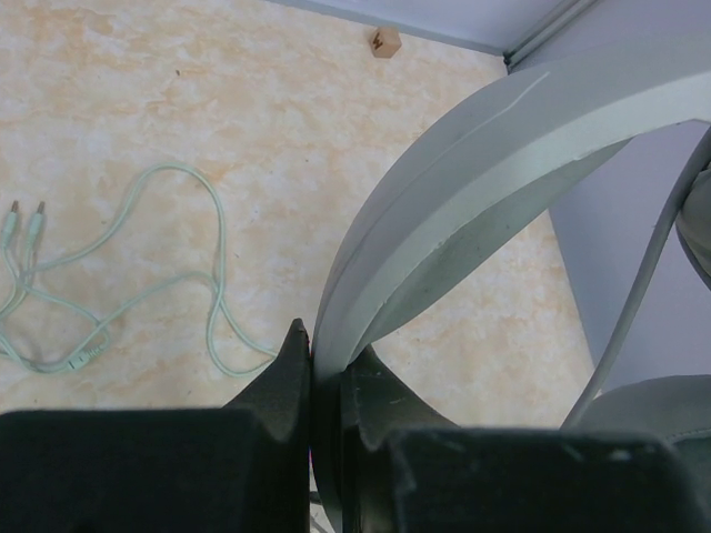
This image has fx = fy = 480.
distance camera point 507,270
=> Roughly 69.6 centimetres.
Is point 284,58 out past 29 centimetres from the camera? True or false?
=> True.
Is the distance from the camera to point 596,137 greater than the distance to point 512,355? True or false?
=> False.
